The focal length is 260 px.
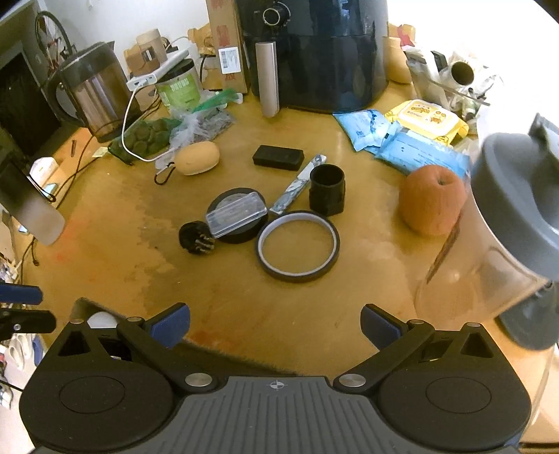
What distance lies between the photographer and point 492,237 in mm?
99

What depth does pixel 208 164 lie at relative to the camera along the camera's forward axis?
363mm

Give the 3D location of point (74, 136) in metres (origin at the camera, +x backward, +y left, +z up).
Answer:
(-0.680, 0.730, 0.387)

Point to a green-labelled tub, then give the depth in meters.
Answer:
[180,87], 0.451 meters

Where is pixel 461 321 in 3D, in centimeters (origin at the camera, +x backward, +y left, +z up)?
(-16.6, -14.9, -6.3)

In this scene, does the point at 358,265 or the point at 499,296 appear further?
the point at 358,265

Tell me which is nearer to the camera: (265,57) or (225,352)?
(225,352)

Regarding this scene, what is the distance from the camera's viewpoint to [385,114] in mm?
375

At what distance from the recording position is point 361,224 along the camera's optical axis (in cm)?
28.9

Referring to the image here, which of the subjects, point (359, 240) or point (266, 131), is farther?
point (266, 131)

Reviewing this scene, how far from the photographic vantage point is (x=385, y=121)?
35.7 cm

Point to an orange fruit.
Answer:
(431, 199)

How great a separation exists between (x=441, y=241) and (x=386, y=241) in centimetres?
6.9

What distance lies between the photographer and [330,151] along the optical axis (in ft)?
1.206

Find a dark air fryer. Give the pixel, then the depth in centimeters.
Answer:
(321,52), 32.5 centimeters

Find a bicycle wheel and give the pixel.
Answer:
(52, 31)

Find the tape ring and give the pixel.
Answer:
(298, 246)

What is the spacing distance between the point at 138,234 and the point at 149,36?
403 millimetres

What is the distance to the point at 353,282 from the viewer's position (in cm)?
25.5

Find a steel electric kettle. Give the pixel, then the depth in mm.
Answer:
(94,91), 448 mm

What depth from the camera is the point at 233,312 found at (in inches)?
10.11

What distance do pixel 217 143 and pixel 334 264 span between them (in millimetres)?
299

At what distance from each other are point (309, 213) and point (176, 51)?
500mm
